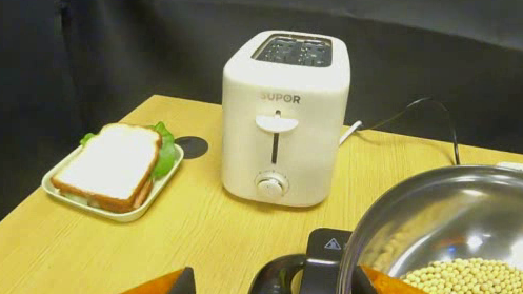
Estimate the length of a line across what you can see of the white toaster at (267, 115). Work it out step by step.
True size ≈ 10.7 cm
Edges: (223, 109), (342, 125)
Size in pixels = √((342 - 223)² + (125 - 109)²) = 120 px
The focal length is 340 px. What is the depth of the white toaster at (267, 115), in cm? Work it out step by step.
Depth = focal length · true size / size in pixels = 340 · 10.7 / 120 = 30.3 cm
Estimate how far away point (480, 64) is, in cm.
53.6
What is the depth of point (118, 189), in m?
0.287
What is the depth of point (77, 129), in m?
0.618
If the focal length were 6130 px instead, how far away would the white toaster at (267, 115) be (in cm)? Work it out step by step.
Depth = focal length · true size / size in pixels = 6130 · 10.7 / 120 = 546.6 cm
